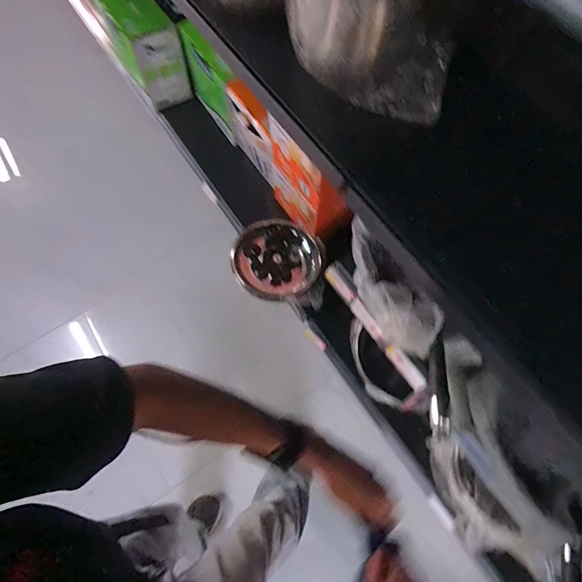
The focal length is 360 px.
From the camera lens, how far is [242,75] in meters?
1.244

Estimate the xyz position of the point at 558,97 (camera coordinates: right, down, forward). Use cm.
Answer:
(43.7, -31.5, 59.5)

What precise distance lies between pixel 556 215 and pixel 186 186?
1.300m

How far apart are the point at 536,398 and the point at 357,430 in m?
0.611

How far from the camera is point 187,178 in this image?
1.522 meters

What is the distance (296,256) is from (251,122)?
52.8 cm

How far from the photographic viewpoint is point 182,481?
1339 mm

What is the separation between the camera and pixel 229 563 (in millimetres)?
635

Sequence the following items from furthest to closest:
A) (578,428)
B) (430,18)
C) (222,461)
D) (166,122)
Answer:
1. (166,122)
2. (222,461)
3. (578,428)
4. (430,18)

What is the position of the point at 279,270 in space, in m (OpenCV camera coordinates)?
(-0.041, -0.077, 1.348)

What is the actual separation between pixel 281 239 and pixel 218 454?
2.797ft

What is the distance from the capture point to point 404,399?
3.833 feet

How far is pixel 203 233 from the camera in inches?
68.86

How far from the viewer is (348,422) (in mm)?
1243

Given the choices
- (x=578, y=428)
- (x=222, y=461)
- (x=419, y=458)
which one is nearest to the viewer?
(x=578, y=428)

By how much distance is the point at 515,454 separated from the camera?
0.745 meters

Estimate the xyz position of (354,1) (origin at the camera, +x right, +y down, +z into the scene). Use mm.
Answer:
(105, -479, 604)

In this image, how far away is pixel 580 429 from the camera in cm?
70.2

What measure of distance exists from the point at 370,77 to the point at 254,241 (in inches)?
30.29

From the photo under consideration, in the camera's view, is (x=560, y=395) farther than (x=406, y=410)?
No

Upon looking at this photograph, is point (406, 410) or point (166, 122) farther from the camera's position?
point (166, 122)

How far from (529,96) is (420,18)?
0.733ft
